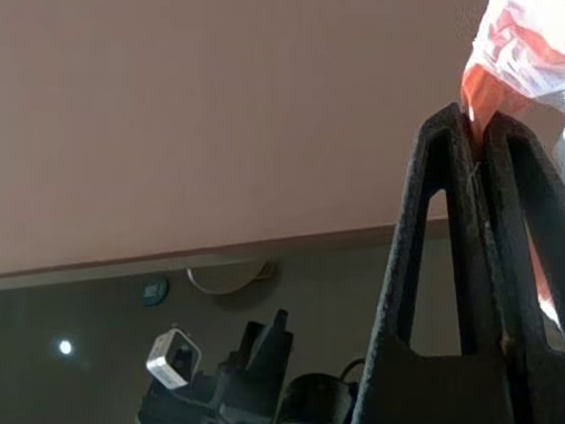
Query: Could you estimate how far point (313, 144) is from the camera? Give it in centimetres. A rough figure will do. Reply in plain English.
Result: The image puts point (313, 144) at a depth of 75cm.
Query: Compute the depth of point (266, 33) in camera coordinates. Give it in centimetres. A rough figure will do. Reply in plain English.
Result: Point (266, 33) has a depth from the camera of 69cm.
Query: How far off is point (131, 3) from whoever took this picture? Give it in centimetres. A rough figure will do. Reply in plain English.
Result: The distance from the camera to point (131, 3) comes out to 71cm.
Query: How far is point (90, 154) from me, looking through this camera? Give it in centimetres. A rough figure will do. Reply in plain English.
Result: From the viewpoint of this photo, point (90, 154) is 80cm away.
Query: What distance is point (419, 79) from the camera at? Give it in centimetres. A rough figure will do. Reply in plain English.
Result: The z-distance from the camera to point (419, 79) is 68cm.
Query: does the camera sit more than 40cm from point (69, 263)
Result: yep
Query: So how far away from us is point (156, 124) in this picture? Give it in centimetres. A rough figure will do. Reply in plain English.
Result: Looking through the camera, point (156, 124) is about 77cm away.
